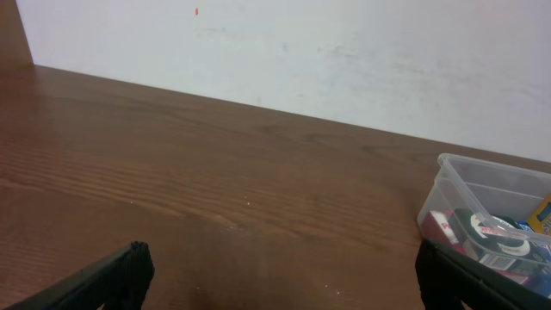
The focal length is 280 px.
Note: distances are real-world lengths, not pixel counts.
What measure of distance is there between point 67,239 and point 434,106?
656 mm

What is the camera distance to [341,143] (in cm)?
54.0

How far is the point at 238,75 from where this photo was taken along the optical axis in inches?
23.09

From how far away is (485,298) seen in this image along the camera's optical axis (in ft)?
0.21

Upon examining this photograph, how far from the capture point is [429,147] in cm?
59.6

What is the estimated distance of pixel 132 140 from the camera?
1.400 feet

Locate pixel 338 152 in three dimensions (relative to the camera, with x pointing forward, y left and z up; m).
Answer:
(0.505, -0.110, 0.005)

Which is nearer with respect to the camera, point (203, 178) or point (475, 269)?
point (475, 269)

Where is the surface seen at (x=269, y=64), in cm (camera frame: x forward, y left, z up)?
(57.0, 1.8, 18.7)

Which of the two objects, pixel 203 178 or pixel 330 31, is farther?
pixel 330 31

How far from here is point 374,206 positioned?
0.39 meters

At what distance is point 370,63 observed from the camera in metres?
0.56

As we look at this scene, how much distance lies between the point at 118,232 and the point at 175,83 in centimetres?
40.2

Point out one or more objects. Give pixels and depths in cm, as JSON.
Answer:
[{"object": "white wall", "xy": [344, 52], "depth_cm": 54.7}]

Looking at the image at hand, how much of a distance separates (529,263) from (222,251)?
0.29 metres

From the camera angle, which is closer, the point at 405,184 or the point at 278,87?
the point at 405,184

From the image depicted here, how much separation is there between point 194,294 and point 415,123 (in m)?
0.56

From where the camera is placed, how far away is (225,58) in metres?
0.57
